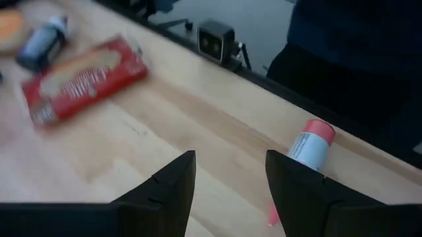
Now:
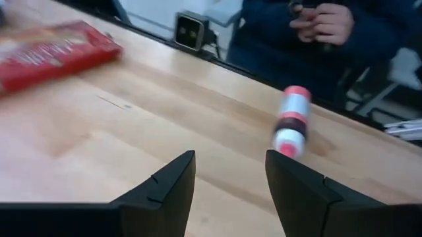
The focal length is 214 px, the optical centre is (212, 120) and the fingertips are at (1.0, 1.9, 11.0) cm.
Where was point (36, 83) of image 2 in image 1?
[80, 111]
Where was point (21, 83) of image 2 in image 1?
[69, 113]
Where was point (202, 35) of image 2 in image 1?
[225, 48]
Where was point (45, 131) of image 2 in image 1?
[82, 156]
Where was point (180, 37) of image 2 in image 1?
[204, 49]
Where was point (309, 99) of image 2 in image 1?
[329, 140]
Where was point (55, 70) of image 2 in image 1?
[91, 99]
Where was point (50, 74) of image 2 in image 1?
[90, 101]
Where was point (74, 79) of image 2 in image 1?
[108, 103]
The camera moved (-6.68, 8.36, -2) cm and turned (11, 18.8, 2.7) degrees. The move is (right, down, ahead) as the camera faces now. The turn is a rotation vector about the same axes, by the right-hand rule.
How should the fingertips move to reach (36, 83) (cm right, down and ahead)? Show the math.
Match in image 1: (80, 111)
Lens distortion: small
Corrected for the turn = (80, 111) rotated by (-11, -18.8, -2.7) degrees = (-50, 167)
Shift in x = -50 − 36 = -86 px
Pixels from centre = -50 − 212 = -262 px
Depth = (focal length × move right − pixels from centre × move ahead) ÷ shift = (214 × (-6.68) − (-262) × (-2)) ÷ (-86) = (-1429.52 − 524) ÷ (-86) = -1953.52 ÷ (-86) = 22.7 cm
Right of the camera ≈ -19.0 cm
Down from the camera ≈ -4.0 cm
Offset = (right, down, depth) − fingertips = (-19.0, -4.0, 22.7) − (1.0, 1.9, 11.0) = (-20.0, -5.9, 11.7) cm
Between the fingers? no
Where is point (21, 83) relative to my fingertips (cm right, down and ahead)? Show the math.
Match in image 1: (69, 113)
Lens distortion: small
Corrected for the turn = (69, 113) rotated by (-11, -18.8, -2.7) degrees = (-71, 172)
Shift in x = -71 − 21 = -92 px
Pixels from centre = -71 − 212 = -283 px
Depth = (focal length × move right − pixels from centre × move ahead) ÷ shift = (214 × (-6.68) − (-283) × (-2)) ÷ (-92) = (-1429.52 − 566) ÷ (-92) = -1995.52 ÷ (-92) = 21.7 cm
Right of the camera ≈ -19.7 cm
Down from the camera ≈ -3.8 cm
Offset = (right, down, depth) − fingertips = (-19.7, -3.8, 21.7) − (1.0, 1.9, 11.0) = (-20.7, -5.7, 10.7) cm
Between the fingers? no
